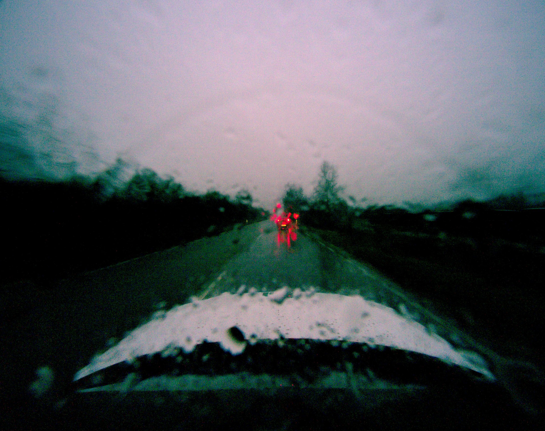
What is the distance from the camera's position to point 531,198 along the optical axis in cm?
586

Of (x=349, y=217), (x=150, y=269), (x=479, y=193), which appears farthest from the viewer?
(x=349, y=217)

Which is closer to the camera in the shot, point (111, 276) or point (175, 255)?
point (111, 276)

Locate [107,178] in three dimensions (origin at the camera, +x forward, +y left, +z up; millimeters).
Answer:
(15375, 12761, 2675)

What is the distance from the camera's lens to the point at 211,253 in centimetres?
846

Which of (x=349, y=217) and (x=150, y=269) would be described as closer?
(x=150, y=269)

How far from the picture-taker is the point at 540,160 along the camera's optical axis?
6056mm

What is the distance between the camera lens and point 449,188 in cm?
777

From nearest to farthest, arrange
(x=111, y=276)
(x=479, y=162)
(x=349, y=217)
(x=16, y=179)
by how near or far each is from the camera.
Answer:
1. (x=111, y=276)
2. (x=479, y=162)
3. (x=16, y=179)
4. (x=349, y=217)

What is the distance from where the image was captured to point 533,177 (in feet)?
20.4

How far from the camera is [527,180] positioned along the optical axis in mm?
6210

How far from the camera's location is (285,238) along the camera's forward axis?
22.7 m

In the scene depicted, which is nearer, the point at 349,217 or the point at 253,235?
the point at 253,235

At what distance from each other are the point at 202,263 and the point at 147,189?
691 inches

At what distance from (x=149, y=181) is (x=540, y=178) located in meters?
24.3

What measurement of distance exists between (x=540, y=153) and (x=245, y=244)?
447 inches

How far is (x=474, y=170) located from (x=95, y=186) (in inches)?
715

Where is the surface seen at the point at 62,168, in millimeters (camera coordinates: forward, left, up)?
(10455, 10937, 2341)

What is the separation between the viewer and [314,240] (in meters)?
12.8

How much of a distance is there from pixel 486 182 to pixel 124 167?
23192 mm

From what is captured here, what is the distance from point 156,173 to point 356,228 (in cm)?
2000

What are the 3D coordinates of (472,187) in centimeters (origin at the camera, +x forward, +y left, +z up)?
(728, -701, 95)

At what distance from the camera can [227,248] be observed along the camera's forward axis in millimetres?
9971
